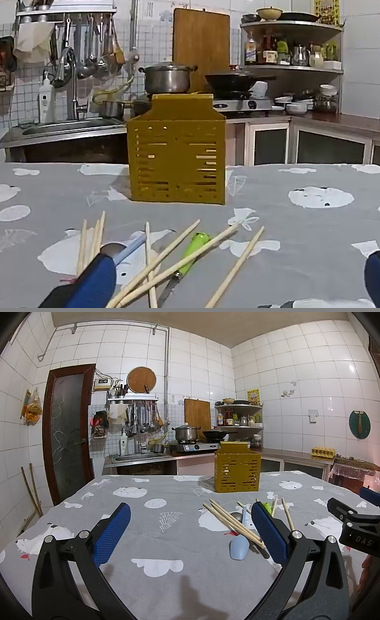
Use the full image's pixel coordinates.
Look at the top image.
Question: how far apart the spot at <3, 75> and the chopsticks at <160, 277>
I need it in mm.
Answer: 1535 mm

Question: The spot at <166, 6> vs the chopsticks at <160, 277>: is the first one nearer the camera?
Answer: no

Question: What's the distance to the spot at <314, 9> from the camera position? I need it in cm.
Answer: 204.9 cm

